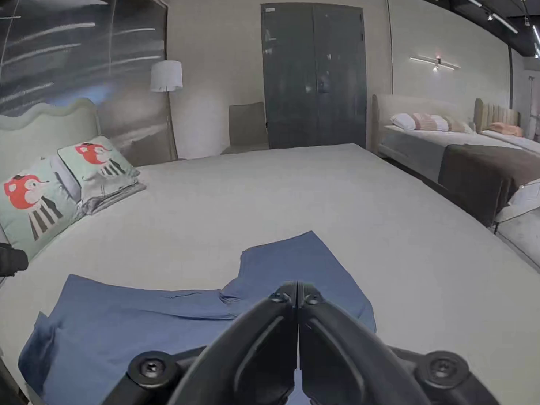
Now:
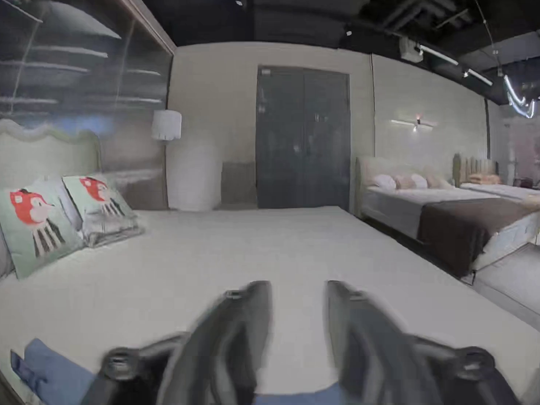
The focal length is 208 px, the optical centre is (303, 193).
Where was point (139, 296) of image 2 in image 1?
[130, 259]
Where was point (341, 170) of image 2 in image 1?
[357, 109]
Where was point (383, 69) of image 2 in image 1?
[400, 4]
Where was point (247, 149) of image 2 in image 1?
[256, 90]
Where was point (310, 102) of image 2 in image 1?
[320, 38]
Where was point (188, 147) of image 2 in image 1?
[192, 97]
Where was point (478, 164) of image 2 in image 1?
[500, 113]
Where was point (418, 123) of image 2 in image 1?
[439, 62]
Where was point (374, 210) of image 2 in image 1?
[392, 149]
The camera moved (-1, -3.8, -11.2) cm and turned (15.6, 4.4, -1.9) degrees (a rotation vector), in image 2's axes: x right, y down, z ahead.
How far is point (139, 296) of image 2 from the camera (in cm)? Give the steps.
Match in image 1: (130, 259)
Lens distortion: too large to triangulate
Depth by eye ≈ 39.0 cm
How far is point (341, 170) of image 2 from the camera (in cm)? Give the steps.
Match in image 1: (357, 109)
Lens distortion: too large to triangulate
Depth by eye ≈ 319.3 cm
